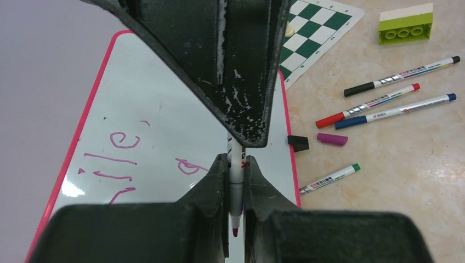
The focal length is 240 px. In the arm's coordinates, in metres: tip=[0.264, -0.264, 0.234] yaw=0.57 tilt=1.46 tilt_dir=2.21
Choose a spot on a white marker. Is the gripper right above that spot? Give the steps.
White marker: pixel (351, 169)
Where the gripper would land: (324, 224)
Offset right in the image ≈ 0.049 m
Offset up in the image ≈ 0.061 m
Image right, in the arm's axes = (cos(yaw), sin(yaw)) = (cos(0.57), sin(0.57)) = (0.842, 0.540)
Image up, in the arm's axes = (-sin(yaw), cos(yaw)) = (-0.540, 0.842)
Move = offset right × image right + offset up × image up = 0.049 × (0.842, 0.540) + 0.061 × (-0.540, 0.842) = (0.008, 0.078) m
Target = tip + move = (0.264, -0.264) + (0.008, 0.078) = (0.272, -0.186) m
Length of the move = √(0.008² + 0.078²) = 0.078 m
Lined up (within 0.02 m)? 0.078 ≥ 0.02, so no
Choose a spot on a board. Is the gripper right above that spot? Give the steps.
Board: pixel (322, 18)
Where the gripper would land: (324, 224)
Offset right in the image ≈ 0.071 m
Offset up in the image ≈ 0.377 m
Image right, in the arm's axes = (cos(yaw), sin(yaw)) = (cos(0.57), sin(0.57)) = (0.842, 0.540)
Image up, in the arm's axes = (-sin(yaw), cos(yaw)) = (-0.540, 0.842)
Move = offset right × image right + offset up × image up = 0.071 × (0.842, 0.540) + 0.377 × (-0.540, 0.842) = (-0.144, 0.356) m
Target = tip + move = (0.264, -0.264) + (-0.144, 0.356) = (0.120, 0.092) m
Length of the move = √((-0.144)² + 0.356²) = 0.384 m
Lined up (within 0.02 m)? 0.384 ≥ 0.02, so no
